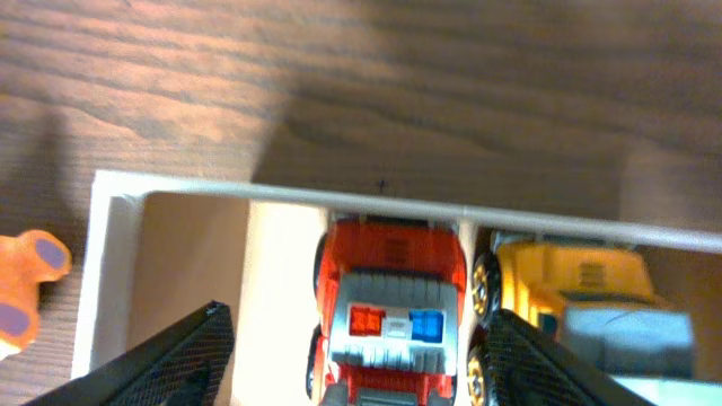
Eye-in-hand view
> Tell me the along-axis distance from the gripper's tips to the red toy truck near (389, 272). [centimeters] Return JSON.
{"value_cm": 2.7}
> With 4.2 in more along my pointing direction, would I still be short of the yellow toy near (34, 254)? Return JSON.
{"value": false}
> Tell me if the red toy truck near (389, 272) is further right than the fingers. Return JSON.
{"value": true}
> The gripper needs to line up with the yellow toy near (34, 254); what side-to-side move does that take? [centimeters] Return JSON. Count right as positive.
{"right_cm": -15.0}
